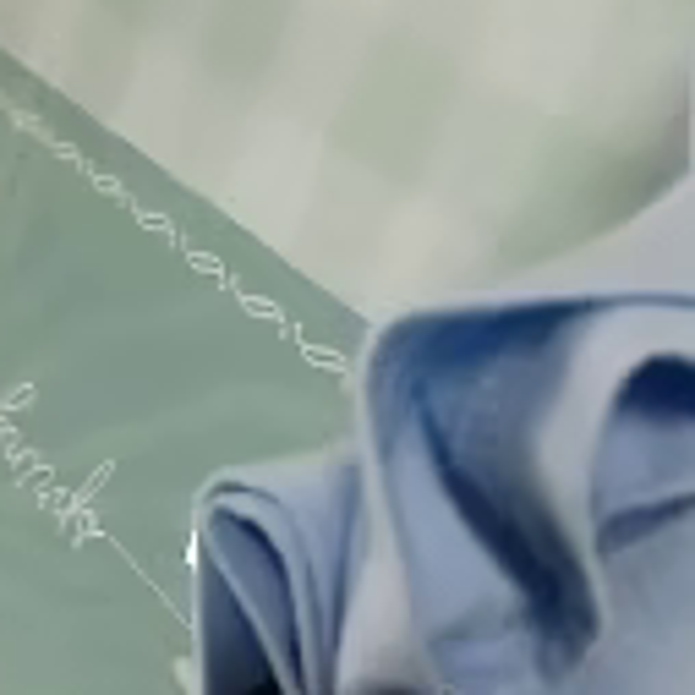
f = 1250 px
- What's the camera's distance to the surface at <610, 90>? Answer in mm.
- ~337mm.
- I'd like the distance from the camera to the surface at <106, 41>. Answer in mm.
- ~530mm.
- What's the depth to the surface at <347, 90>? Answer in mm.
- ~417mm.
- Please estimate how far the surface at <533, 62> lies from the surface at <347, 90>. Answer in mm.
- ~78mm.
